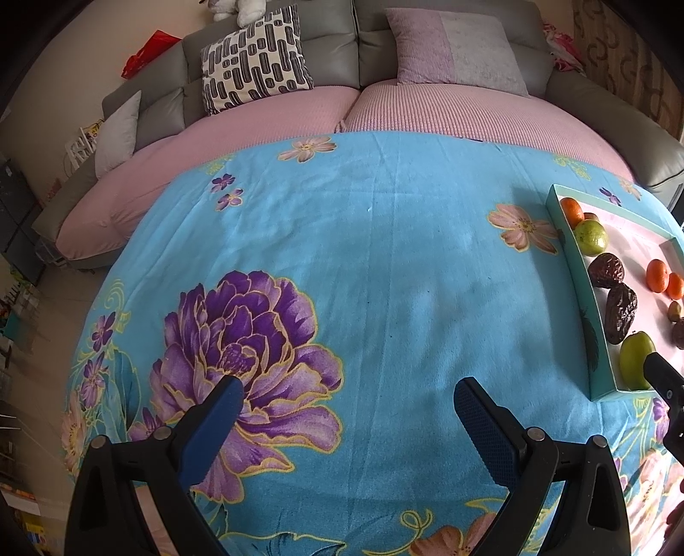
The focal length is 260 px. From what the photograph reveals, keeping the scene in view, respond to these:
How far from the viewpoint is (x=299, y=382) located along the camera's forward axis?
17.1 centimetres

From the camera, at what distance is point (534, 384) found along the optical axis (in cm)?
14.2

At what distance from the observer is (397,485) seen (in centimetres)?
12.5

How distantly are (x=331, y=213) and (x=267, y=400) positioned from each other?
189 mm

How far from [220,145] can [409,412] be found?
62.0 cm

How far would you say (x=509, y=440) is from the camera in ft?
0.208

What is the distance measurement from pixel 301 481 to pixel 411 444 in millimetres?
73

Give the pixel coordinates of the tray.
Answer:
(575,273)

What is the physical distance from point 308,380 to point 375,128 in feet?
1.458

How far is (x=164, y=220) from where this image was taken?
0.310 metres

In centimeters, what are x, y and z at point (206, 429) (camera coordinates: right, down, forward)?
(-4.7, 4.2, 7.1)

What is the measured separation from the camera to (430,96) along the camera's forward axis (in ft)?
1.473

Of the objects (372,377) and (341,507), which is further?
(372,377)

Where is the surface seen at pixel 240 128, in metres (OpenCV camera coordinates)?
(-0.252, -0.411, 0.490)

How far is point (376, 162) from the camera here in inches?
11.83

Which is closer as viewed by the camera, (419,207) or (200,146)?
(419,207)

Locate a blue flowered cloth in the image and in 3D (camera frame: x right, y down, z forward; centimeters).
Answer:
(363,278), at (1.4, -1.9, 20.9)

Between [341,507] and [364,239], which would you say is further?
[364,239]

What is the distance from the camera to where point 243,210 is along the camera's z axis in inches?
11.27
